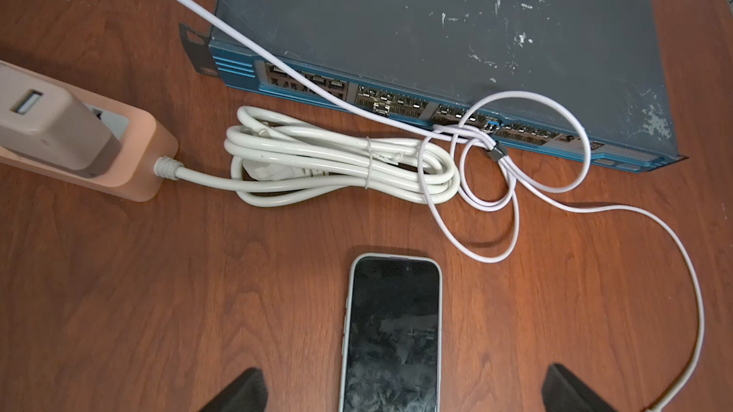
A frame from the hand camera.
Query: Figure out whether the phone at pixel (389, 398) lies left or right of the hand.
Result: left
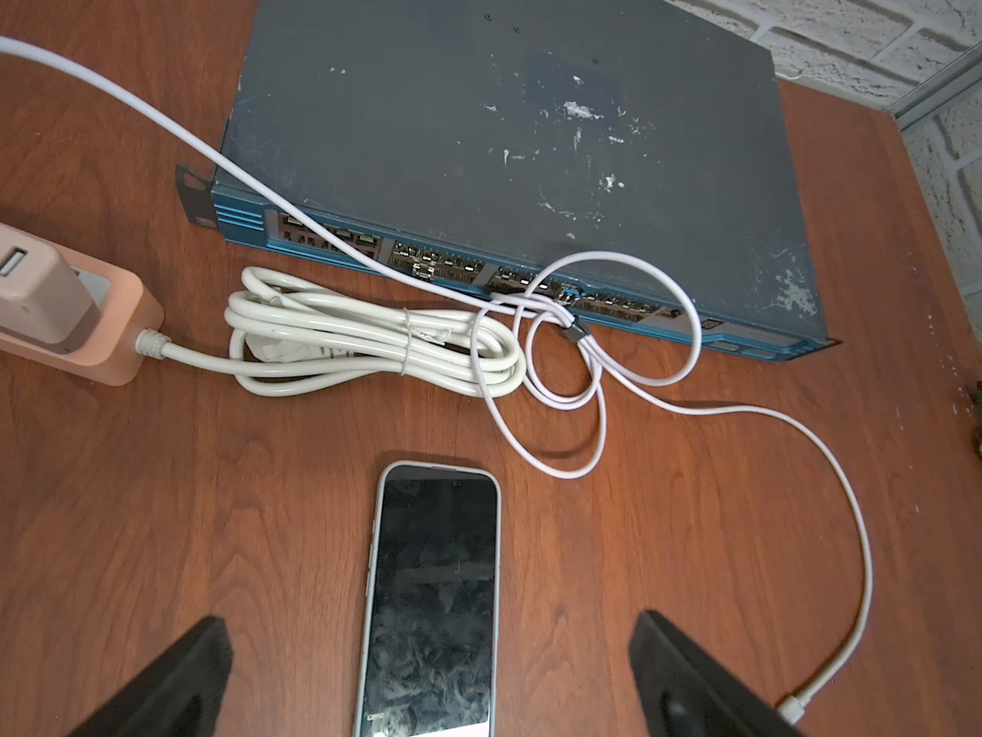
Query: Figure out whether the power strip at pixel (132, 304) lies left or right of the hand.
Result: left
